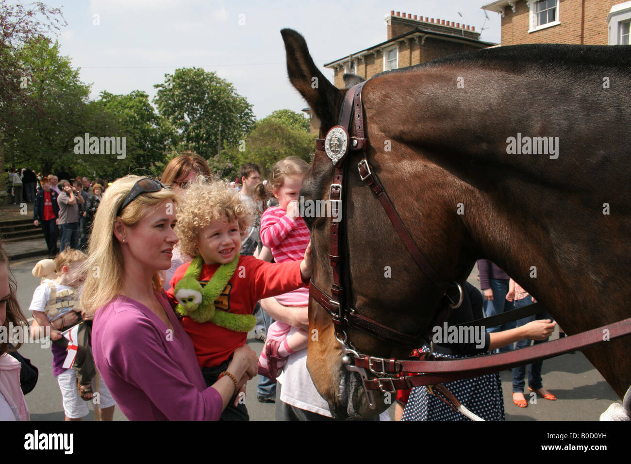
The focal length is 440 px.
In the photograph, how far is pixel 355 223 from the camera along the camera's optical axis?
155 cm

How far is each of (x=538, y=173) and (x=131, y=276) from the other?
5.46ft

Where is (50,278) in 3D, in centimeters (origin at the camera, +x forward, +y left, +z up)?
(424, 255, -45)

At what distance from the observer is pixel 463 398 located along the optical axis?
2658 millimetres

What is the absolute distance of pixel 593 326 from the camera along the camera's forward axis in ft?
4.26

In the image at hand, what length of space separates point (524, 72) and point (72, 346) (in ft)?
11.8

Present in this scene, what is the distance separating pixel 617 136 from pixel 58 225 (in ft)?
53.3

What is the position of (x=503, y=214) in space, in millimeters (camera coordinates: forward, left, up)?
(1394, -593, 56)

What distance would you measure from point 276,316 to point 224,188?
34.2 inches

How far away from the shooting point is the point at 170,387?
1.73 metres

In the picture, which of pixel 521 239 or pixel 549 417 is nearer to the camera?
pixel 521 239

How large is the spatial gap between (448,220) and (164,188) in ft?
4.51

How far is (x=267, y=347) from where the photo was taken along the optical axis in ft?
9.11

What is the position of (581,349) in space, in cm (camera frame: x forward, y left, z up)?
(122, -74, -32)

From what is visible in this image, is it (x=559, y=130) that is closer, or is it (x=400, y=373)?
(x=559, y=130)

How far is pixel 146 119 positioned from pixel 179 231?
50964 mm

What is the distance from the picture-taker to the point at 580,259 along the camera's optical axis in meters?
1.27

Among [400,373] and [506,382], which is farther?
[506,382]

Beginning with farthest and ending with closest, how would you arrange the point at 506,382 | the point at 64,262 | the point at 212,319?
the point at 506,382
the point at 64,262
the point at 212,319

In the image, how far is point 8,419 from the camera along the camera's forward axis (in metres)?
1.87

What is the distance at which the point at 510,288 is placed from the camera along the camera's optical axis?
5.04 metres

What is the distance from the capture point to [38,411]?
4262 mm

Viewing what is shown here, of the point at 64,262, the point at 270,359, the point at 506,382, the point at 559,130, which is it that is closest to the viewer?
the point at 559,130
